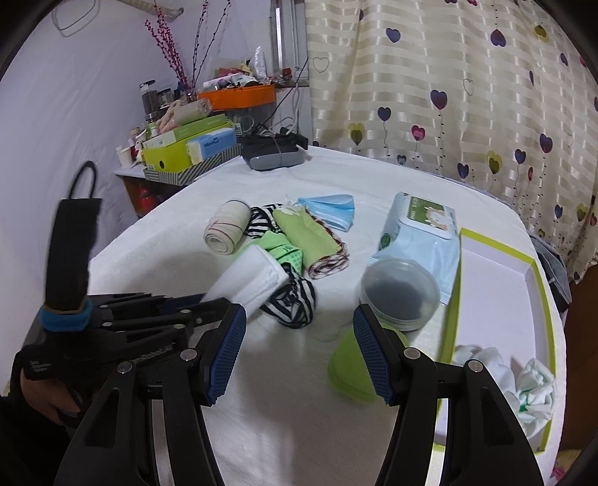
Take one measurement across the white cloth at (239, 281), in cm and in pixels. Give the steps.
Actual span ≈ 4.4 cm
Edges: (227, 269), (262, 303)
Apparent span = sqrt((262 - 227)^2 + (303 - 269)^2) = 49 px
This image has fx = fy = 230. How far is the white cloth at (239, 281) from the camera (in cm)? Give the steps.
Distance from the camera = focal length * actual span / apparent span = 230 * 4.4 / 49 = 20.7 cm
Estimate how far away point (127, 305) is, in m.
0.149
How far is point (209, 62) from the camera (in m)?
0.604
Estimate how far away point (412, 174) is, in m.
0.471
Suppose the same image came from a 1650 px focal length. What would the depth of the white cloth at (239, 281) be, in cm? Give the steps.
Distance from the camera = focal length * actual span / apparent span = 1650 * 4.4 / 49 = 148.2 cm
